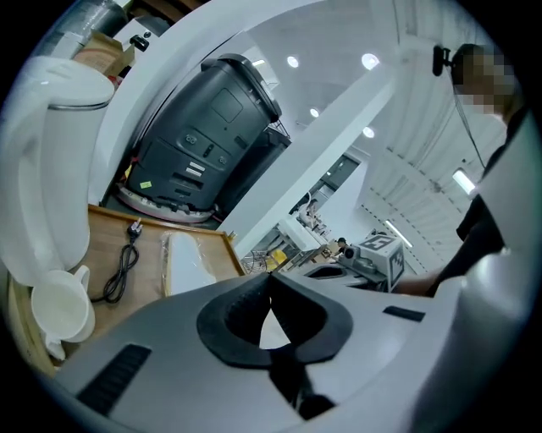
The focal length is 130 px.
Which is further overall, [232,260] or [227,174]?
[227,174]

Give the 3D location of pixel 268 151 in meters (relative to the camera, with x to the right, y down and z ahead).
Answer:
(-0.007, -0.541, 1.055)

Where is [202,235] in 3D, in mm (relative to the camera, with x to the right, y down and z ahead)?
(-222, 74, 393)

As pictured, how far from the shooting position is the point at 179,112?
1.417 feet

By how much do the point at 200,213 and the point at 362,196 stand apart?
4867mm

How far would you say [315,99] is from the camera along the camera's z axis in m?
3.824

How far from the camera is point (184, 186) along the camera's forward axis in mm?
678

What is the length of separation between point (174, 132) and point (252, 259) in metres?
1.248

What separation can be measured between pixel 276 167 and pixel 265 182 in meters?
0.120

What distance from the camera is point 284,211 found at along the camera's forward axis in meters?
0.868

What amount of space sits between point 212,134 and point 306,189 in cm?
66.7

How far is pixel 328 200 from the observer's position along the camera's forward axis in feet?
18.077

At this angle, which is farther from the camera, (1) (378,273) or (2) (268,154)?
(2) (268,154)

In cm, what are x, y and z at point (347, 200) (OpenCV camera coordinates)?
(341.5, -58.2, 507.3)

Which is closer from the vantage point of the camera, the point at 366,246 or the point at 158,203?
the point at 366,246

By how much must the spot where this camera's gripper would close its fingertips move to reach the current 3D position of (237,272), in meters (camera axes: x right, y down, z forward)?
(-0.112, 0.140, 0.274)

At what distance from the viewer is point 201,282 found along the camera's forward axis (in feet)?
0.792

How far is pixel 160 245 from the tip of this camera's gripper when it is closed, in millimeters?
311

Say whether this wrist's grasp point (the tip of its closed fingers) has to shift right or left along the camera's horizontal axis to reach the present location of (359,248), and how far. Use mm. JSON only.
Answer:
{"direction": "right", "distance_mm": 144}

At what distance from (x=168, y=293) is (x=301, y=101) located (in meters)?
6.748

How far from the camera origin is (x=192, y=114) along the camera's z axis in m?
0.464

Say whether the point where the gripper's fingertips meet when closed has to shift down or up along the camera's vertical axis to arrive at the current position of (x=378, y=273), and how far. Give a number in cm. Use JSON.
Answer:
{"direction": "down", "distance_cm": 3.4}

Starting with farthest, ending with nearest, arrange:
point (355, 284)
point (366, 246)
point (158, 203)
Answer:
point (158, 203), point (366, 246), point (355, 284)

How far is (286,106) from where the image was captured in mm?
4758

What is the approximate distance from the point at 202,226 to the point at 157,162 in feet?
1.990

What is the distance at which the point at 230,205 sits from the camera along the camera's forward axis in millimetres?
1156

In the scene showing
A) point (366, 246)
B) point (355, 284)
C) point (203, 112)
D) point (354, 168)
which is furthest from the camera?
point (354, 168)
